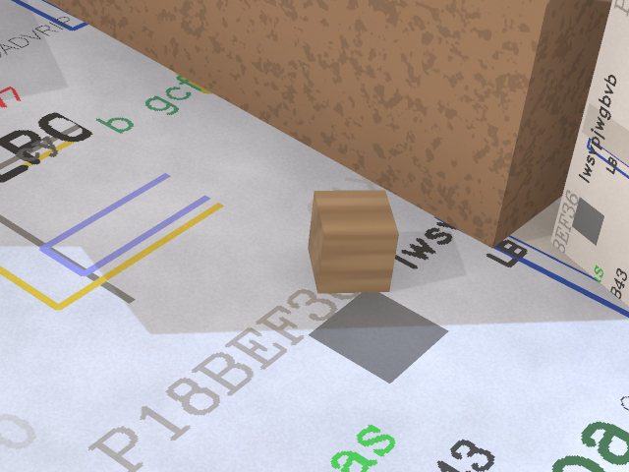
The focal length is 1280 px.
The block at pixel (352,241) has a depth from the camera of 337 mm.
The spot at (463,265) sits 362 mm from the camera.
The distance from the camera to the spot at (422,25) comes out to 351 mm.
